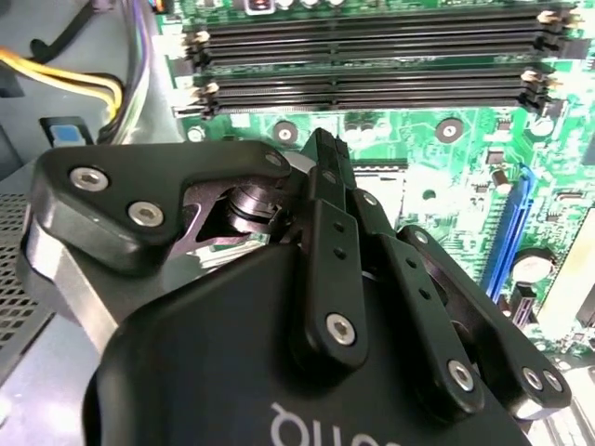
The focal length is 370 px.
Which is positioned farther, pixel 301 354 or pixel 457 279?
pixel 457 279

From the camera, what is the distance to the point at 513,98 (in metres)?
0.15

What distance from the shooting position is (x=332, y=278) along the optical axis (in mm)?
80

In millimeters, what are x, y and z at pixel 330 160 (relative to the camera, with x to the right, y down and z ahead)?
(14, -25, 149)

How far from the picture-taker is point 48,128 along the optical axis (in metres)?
0.20

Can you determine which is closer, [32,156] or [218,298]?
[218,298]

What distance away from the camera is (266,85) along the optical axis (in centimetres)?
16.0

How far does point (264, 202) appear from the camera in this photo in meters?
0.12

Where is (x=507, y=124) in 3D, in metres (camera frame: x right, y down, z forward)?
(0.093, -0.043, 0.160)

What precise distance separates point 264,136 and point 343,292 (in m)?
0.12

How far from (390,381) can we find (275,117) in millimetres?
130

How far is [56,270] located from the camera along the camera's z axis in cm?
7.4

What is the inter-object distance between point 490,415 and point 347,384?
36 millimetres

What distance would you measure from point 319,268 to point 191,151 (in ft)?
0.16

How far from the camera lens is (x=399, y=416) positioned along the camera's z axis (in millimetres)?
67

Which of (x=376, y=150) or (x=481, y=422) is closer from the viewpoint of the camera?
(x=481, y=422)

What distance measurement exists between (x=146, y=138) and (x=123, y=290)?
14.3 centimetres

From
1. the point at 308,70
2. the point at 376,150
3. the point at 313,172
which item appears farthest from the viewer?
the point at 376,150

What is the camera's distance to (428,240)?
0.13 metres

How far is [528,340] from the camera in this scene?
0.345ft

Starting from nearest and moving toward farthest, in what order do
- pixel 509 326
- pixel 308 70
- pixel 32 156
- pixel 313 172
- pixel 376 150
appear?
1. pixel 509 326
2. pixel 313 172
3. pixel 308 70
4. pixel 376 150
5. pixel 32 156

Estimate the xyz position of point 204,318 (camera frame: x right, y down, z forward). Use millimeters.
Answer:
(-16, 17, 65)

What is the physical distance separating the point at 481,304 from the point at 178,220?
0.298ft
